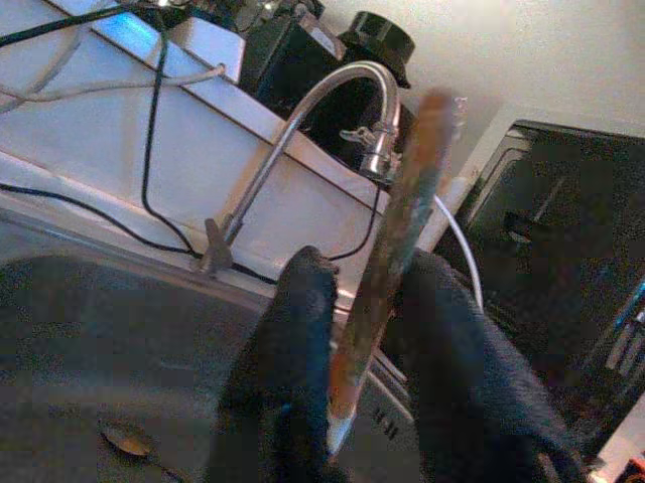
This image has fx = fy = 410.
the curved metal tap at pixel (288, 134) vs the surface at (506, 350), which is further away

The curved metal tap at pixel (288, 134) is the farther one.

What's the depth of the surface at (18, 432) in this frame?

The depth is 40.6 cm.

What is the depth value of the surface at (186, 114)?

Approximately 51.1 cm.

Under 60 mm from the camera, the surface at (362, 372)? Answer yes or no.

No

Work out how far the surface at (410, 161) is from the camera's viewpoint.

I'd say 8.3 cm.

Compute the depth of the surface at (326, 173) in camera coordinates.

Estimated at 62.5 cm.

